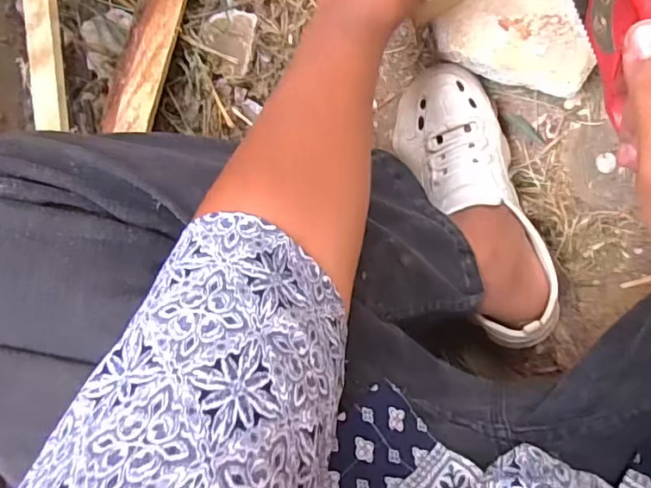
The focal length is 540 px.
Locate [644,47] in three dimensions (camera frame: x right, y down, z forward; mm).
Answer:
(134, -82, 213)

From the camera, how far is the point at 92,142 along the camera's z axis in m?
0.314

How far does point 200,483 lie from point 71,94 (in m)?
0.554

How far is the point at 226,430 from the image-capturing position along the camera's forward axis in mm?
194

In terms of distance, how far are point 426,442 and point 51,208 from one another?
23.3 centimetres

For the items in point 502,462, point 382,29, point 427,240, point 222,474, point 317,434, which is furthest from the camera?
point 427,240

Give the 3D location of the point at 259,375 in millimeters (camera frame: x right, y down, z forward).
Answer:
(-24, 48, 211)

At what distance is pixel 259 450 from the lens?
0.197 meters

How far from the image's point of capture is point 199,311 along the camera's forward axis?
0.221 metres

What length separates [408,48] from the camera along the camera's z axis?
562mm

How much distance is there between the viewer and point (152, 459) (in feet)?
0.602

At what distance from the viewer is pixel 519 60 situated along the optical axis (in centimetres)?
46.8

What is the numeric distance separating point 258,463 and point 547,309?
0.361m

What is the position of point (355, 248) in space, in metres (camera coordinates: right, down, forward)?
(0.017, 0.002, 0.300)

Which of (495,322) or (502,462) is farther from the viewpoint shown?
(495,322)

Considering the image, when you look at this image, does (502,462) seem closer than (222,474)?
No

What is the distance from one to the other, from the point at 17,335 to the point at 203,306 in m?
0.106

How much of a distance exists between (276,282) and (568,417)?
8.67 inches

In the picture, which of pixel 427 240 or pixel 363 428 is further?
pixel 427 240

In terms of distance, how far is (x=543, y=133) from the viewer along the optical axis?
0.551 meters

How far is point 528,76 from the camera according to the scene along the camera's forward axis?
1.567ft

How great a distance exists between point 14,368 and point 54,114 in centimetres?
32.9

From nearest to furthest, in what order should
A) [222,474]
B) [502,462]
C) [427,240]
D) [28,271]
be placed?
[222,474] → [28,271] → [502,462] → [427,240]
